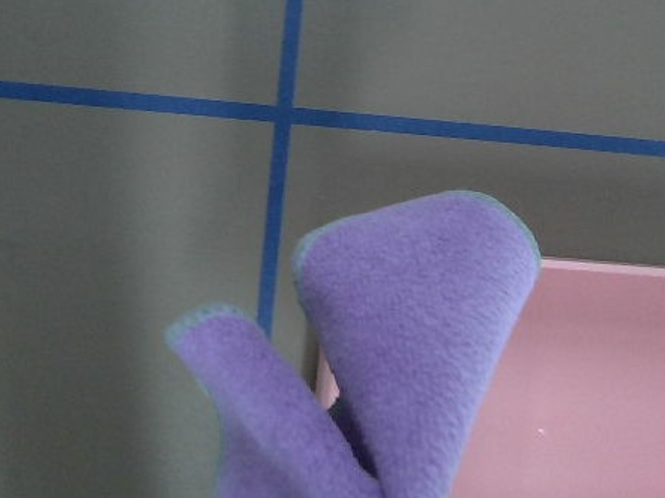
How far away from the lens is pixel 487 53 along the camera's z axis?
43.4cm

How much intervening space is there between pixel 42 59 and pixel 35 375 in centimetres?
19.1

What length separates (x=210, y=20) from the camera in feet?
1.345

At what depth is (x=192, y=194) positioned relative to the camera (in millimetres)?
422

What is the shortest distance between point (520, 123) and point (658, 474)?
0.845 feet

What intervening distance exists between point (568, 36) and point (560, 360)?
0.691ft

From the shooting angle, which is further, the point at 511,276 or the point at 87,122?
the point at 87,122

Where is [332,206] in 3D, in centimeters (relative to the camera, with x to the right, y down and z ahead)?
(0.0, -2.7, 43.4)

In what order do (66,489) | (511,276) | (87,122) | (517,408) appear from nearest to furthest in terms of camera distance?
(511,276) < (87,122) < (66,489) < (517,408)

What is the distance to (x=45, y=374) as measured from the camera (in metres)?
0.424

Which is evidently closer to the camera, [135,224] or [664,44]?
[135,224]

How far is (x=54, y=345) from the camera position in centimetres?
42.3

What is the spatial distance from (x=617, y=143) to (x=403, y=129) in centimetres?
14.3

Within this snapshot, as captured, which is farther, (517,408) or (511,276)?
(517,408)

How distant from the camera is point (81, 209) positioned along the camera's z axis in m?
0.414

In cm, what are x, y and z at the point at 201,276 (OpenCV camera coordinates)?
(-8.1, 1.7, 42.9)

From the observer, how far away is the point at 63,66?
0.403m

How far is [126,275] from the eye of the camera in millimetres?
423

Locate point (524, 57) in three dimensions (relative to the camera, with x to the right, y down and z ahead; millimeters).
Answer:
(122, -122, 438)

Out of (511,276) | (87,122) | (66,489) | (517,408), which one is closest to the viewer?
(511,276)

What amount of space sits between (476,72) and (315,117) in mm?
106

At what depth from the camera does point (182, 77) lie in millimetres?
412
